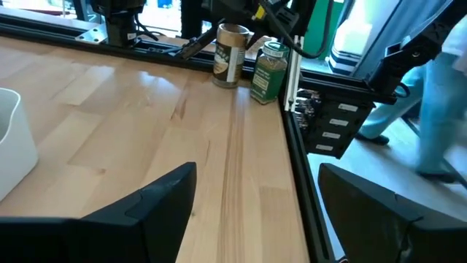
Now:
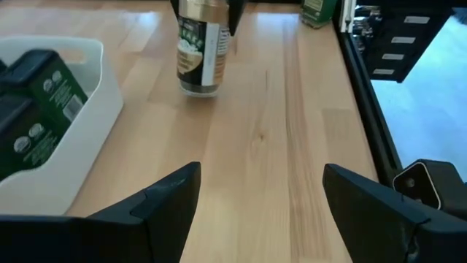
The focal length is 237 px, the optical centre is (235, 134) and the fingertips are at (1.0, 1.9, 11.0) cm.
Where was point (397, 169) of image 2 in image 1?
[329, 259]
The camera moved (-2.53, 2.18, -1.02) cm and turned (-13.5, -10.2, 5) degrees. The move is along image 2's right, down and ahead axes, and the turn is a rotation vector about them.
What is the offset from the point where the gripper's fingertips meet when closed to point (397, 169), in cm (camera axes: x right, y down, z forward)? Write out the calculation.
Match in image 1: (329, 259)
Lens distortion: small
Corrected for the turn = (329, 259) rotated by (13.5, 10.2, -5) degrees = (379, 192)
Parallax in y = 192 - 169 = 23 px
Pixels from centre = 192 - 134 = 58 px
Depth = (focal length · move down - pixels from centre · move ahead) / parallax = (237 · 2.18 - 58 · (-1.02)) / 23 = (516.66 - (-59.16)) / 23 = 575.82 / 23 = 25.0 cm
Right of the camera ≈ 17.3 cm
Down from the camera ≈ 3.7 cm
Offset = (right, down, depth) - fingertips = (17.3, 3.7, 25.0) - (1.0, 1.9, 11.0) = (16.3, 1.8, 14.0) cm
Between the fingers? no
